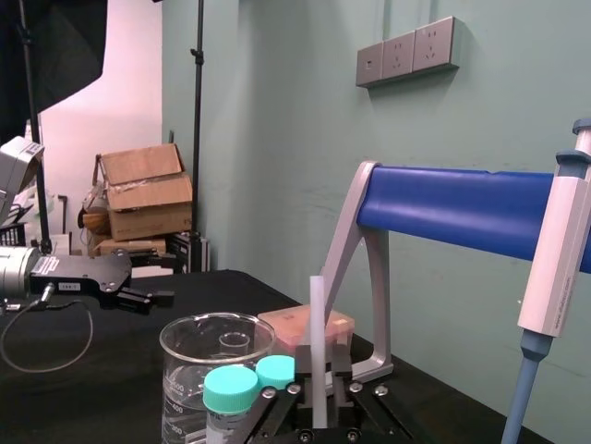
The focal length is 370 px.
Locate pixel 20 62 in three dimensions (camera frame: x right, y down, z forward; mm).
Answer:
(-845, -502, 1094)

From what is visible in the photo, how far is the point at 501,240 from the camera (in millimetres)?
286

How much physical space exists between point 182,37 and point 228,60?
0.775 m

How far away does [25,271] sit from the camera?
0.375 metres

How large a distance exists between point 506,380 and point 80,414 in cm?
69.7

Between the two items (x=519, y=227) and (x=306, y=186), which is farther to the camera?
(x=306, y=186)

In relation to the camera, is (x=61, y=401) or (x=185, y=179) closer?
(x=61, y=401)

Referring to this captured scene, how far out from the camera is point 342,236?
406mm

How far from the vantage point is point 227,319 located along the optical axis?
0.345 m

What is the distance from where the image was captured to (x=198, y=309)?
25.53 inches

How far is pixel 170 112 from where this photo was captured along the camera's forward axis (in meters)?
2.429

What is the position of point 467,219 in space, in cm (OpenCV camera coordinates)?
(14.4, -0.7, 31.0)

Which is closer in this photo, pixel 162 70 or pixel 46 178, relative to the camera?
pixel 46 178

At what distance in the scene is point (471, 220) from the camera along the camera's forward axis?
308mm

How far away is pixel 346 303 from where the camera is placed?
1.030 meters

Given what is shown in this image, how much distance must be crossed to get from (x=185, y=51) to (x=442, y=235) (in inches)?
87.93

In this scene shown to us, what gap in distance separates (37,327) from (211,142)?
1.398 m

